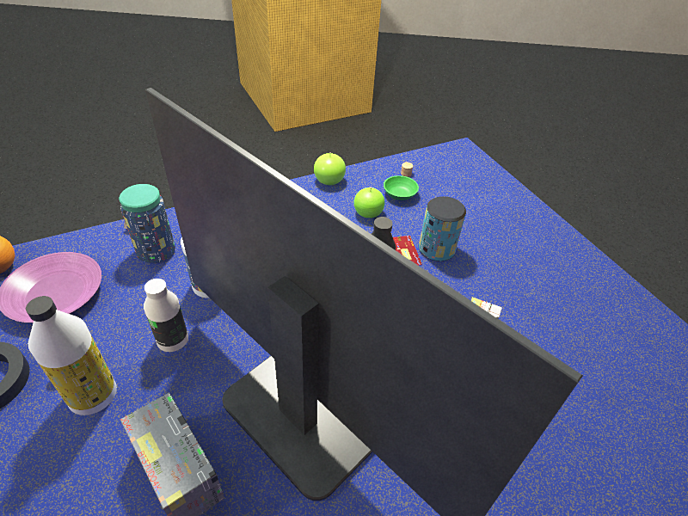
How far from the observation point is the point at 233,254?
2.097 feet

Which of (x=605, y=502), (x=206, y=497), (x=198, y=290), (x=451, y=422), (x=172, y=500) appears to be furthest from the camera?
(x=198, y=290)

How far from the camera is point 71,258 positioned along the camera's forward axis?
923 millimetres

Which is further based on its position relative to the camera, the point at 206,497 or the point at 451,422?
the point at 206,497

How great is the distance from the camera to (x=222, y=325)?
0.853 m

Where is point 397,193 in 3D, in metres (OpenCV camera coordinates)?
(0.122, -0.147, 1.133)

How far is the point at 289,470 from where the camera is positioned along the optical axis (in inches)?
26.52

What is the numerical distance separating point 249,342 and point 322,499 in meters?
0.279

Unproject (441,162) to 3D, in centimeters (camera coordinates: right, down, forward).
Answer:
(24.1, -23.5, 123.5)

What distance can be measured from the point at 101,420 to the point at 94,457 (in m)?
0.055

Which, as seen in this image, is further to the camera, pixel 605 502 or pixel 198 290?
pixel 198 290

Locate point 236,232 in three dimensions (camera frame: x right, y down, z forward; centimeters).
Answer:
(-13.0, -3.1, 60.0)

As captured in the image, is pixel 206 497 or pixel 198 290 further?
pixel 198 290

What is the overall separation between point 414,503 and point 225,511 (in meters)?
0.247

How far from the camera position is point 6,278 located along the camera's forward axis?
0.907 m

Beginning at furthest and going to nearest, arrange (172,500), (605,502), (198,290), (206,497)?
(198,290), (605,502), (206,497), (172,500)

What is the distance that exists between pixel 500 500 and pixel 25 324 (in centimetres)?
79.1

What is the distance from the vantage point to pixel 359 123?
258.0 cm

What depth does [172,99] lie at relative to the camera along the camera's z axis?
267.3 centimetres

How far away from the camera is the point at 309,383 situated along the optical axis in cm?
62.7

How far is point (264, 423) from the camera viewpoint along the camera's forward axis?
72.0 cm

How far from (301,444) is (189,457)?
0.158 metres

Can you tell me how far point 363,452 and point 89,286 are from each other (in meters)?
0.562
